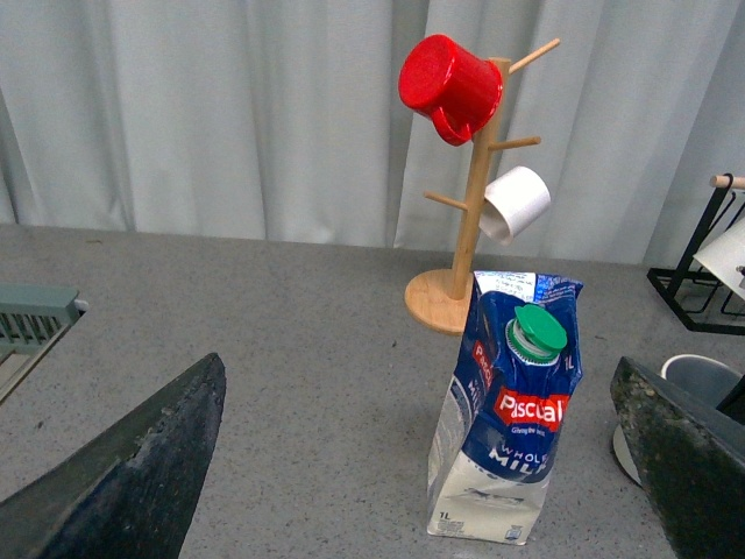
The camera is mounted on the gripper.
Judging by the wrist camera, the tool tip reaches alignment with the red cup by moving up.
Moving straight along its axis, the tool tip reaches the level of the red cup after 34.2 cm.
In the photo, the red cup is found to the right of the gripper.
